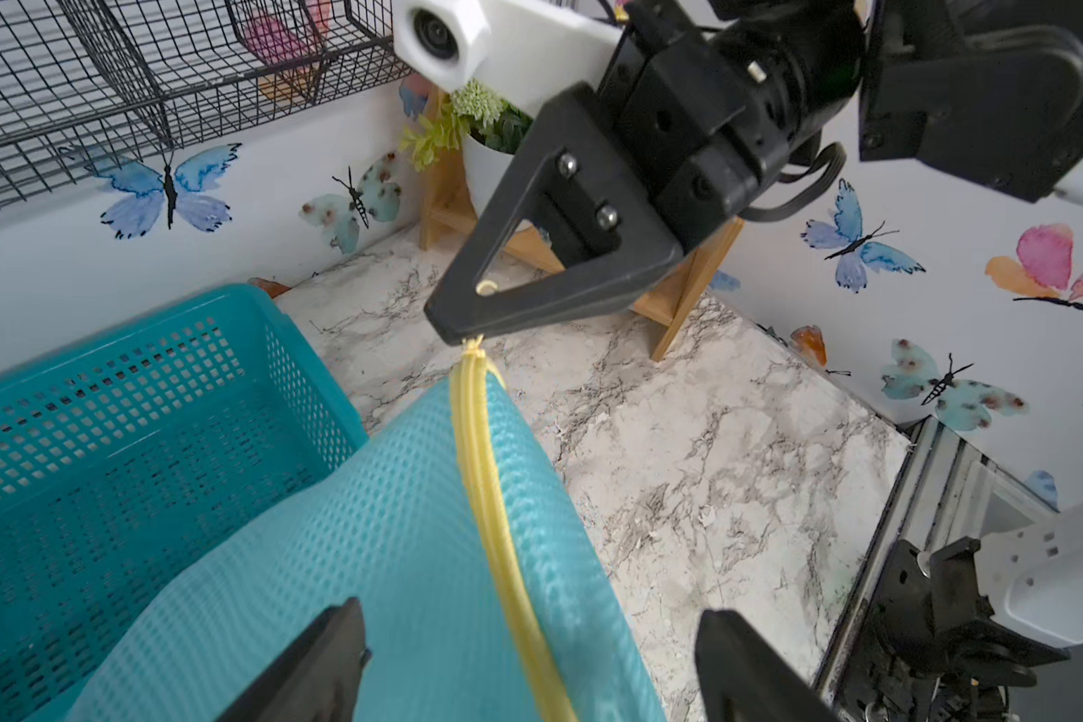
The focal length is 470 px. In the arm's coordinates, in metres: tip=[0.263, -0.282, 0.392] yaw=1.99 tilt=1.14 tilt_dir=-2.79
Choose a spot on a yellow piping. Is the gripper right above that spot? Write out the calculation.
Yellow piping: pixel (498, 539)
Where the gripper would land: (520, 642)
Offset right in the image ≈ -0.005 m
Offset up in the image ≈ 0.020 m
Image right, in the arm's axes = (cos(yaw), sin(yaw)) = (cos(1.99), sin(1.99)) = (-0.407, 0.913)
Image up, in the arm's axes = (-sin(yaw), cos(yaw)) = (-0.913, -0.407)
Move = offset right × image right + offset up × image up = -0.005 × (-0.407, 0.913) + 0.020 × (-0.913, -0.407) = (-0.016, -0.013) m
New position = tip + move = (0.263, -0.282) + (-0.016, -0.013) = (0.247, -0.295) m
Length of the move = √((-0.016)² + (-0.013)²) = 0.021 m
Lined up (within 0.02 m)? 0.021 ≥ 0.02, so no
